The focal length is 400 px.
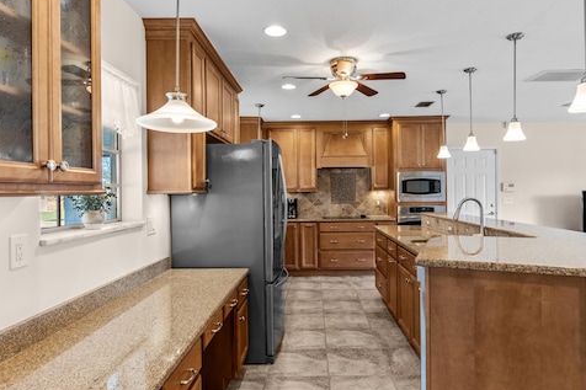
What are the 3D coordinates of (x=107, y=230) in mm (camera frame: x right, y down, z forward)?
(-928, 178, 2051)

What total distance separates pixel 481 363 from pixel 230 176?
6.56ft

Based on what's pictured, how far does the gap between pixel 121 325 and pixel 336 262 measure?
456cm

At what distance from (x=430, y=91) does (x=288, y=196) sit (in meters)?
2.94

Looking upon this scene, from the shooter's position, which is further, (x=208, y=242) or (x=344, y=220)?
(x=344, y=220)

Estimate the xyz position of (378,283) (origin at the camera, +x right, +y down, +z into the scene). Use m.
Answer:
(0.98, 1.01, 4.53)

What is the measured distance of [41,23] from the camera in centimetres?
109

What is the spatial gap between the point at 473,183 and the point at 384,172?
1588 millimetres

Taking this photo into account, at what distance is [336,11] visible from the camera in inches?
95.9

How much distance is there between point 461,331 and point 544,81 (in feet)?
11.3

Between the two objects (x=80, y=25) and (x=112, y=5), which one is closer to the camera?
(x=80, y=25)

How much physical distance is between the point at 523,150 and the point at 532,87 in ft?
8.59

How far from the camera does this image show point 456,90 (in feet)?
14.3

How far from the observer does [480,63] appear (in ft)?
11.2

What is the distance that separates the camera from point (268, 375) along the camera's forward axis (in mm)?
2864

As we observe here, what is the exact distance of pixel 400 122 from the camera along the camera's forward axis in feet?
19.4

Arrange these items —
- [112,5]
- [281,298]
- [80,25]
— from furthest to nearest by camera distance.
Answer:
[281,298] > [112,5] > [80,25]

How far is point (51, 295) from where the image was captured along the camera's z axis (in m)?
1.66

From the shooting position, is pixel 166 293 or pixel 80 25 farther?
pixel 166 293

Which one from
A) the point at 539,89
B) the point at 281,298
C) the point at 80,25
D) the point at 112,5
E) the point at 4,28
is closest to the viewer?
the point at 4,28

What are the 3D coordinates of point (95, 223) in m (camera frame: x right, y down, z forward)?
(-1.04, 0.15, 2.15)

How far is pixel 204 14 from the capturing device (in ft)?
8.20

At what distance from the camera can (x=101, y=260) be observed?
2.05 metres
